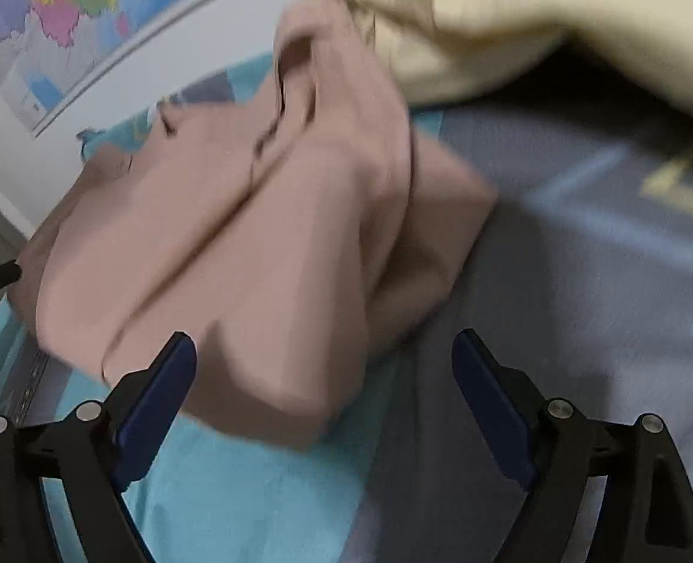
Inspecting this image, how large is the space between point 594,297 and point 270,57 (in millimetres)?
387

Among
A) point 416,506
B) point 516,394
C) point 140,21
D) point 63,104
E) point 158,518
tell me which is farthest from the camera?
point 63,104

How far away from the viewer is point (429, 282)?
0.143 metres

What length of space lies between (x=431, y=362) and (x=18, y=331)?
44.4 cm

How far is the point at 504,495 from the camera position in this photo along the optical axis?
94 millimetres

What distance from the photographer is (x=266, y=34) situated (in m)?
0.333

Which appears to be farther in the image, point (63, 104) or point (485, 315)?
point (63, 104)

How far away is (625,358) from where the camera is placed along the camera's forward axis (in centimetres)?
10.1

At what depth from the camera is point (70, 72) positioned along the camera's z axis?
0.407 meters

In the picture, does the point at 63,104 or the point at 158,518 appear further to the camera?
the point at 63,104

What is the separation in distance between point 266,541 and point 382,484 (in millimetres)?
49

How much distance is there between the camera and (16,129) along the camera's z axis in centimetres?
56.2

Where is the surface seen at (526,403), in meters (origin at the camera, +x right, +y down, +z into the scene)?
(0.042, 0.029, 0.075)

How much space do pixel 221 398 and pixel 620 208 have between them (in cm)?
18.4

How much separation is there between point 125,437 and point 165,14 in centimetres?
47.0

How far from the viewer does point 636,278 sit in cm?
11.3

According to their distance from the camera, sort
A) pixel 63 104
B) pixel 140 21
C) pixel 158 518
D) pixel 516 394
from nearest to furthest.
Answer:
pixel 516 394, pixel 158 518, pixel 140 21, pixel 63 104

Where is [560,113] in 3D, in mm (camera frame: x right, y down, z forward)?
(138, -102, 186)

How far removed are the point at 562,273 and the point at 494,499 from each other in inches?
3.53

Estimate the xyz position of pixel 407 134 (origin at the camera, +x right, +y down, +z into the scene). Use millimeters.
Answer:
(29, -66, 157)

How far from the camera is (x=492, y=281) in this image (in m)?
0.142

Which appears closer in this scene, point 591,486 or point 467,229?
point 591,486

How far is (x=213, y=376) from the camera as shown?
118 mm
